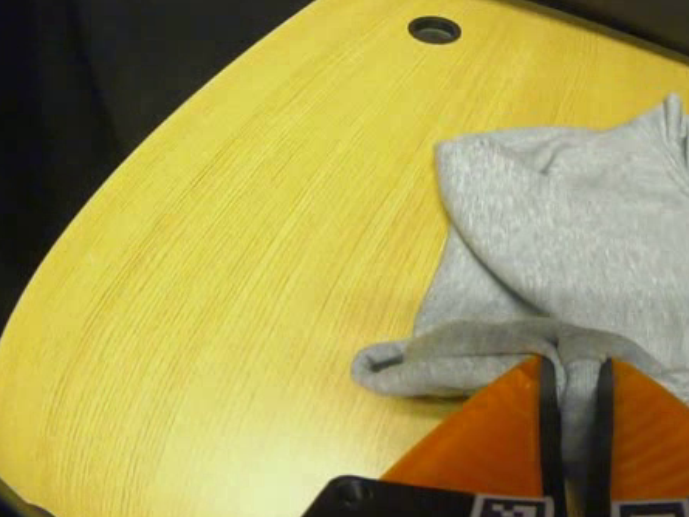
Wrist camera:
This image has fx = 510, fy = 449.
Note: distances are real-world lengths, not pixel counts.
Compute the norm of the vector from the spot at (403, 431) to the spot at (325, 206).
From the spot at (403, 431) to the spot at (325, 206) it is 16.9 cm.
How far into the scene is the spot at (209, 58), counting from the camera?
The estimated depth of the spot at (209, 58) from the camera is 55.4 cm.
What distance separates the spot at (683, 412) from the camera?
In camera coordinates, the spot at (683, 412) has a depth of 9.2 cm.
What's the range from the camera to the spot at (403, 431)?
The spot at (403, 431) sits 25.5 cm from the camera.
